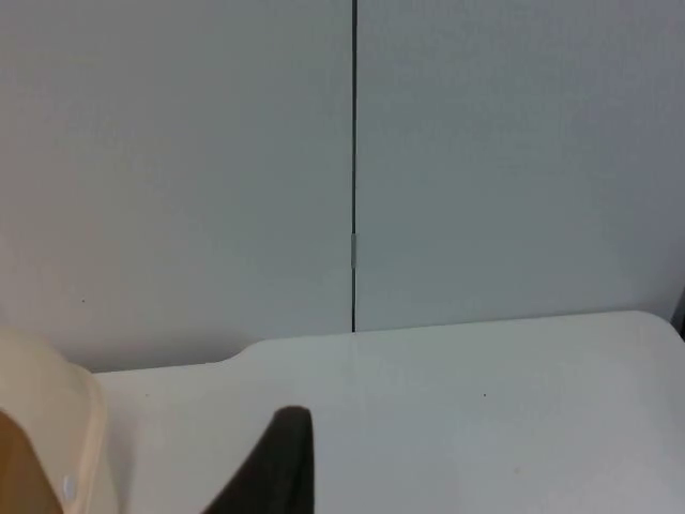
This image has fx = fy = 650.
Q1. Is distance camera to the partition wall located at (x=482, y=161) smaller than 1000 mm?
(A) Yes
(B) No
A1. A

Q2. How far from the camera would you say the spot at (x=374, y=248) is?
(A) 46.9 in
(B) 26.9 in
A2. B

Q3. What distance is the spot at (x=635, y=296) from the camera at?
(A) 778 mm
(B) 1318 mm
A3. A

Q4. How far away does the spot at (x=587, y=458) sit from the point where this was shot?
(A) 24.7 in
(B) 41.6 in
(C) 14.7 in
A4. A

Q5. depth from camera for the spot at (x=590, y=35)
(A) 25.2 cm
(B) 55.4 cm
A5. B

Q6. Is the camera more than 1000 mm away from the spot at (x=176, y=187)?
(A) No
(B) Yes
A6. A

